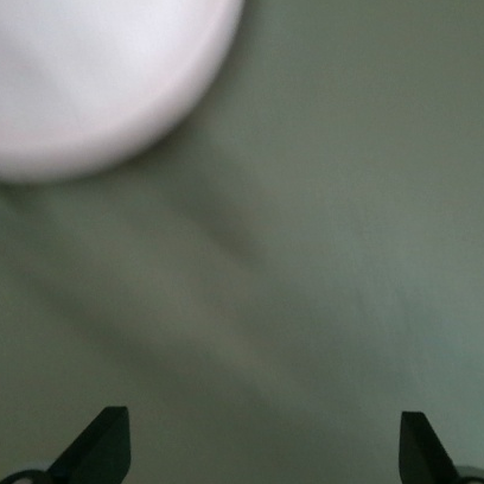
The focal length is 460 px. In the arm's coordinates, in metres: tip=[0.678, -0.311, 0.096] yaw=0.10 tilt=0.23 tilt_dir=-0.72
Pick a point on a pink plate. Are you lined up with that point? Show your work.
Pink plate: pixel (90, 69)
Spot straight below the gripper: (247, 328)
Offset right in the picture ≈ -0.066 m
Offset up in the picture ≈ 0.136 m
Picture right, in the arm's axes = (cos(yaw), sin(yaw)) = (cos(0.10), sin(0.10)) = (0.995, 0.100)
Picture up, in the arm's axes = (-sin(yaw), cos(yaw)) = (-0.100, 0.995)
Move = offset right × picture right + offset up × picture up = -0.066 × (0.995, 0.100) + 0.136 × (-0.100, 0.995) = (-0.079, 0.129) m
Goal = tip + move = (0.678, -0.311) + (-0.079, 0.129) = (0.599, -0.182) m
Distance to move = √((-0.079)² + 0.129²) = 0.151 m
Lined up (within 0.02 m)? 0.151 ≥ 0.02, so no
